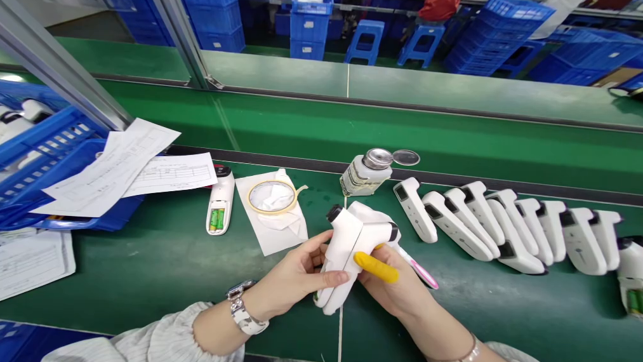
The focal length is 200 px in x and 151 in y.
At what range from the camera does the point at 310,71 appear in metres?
0.727

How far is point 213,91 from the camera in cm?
58.8

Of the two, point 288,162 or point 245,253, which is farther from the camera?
point 288,162

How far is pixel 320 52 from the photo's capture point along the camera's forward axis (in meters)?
2.327

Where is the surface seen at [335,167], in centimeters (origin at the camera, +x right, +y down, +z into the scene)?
(2.6, -3.5, 39.8)

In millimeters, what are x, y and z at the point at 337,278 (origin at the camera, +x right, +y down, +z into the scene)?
(15, 136, 210)

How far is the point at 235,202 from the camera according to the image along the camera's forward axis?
346 mm

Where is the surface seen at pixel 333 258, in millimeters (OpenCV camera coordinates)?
(12, 118, 229)

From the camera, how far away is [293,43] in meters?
2.222

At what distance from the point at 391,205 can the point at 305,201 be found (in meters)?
0.161

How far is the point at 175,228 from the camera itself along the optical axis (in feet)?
1.010

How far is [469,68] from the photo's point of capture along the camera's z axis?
244.2 centimetres

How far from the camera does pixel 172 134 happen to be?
329mm

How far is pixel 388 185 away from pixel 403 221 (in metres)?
0.095

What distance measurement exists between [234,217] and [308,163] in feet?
0.630

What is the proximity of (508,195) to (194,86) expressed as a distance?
2.760 ft

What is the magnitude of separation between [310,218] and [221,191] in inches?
6.49

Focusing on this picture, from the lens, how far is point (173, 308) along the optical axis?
0.236m

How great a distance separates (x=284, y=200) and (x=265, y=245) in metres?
0.101
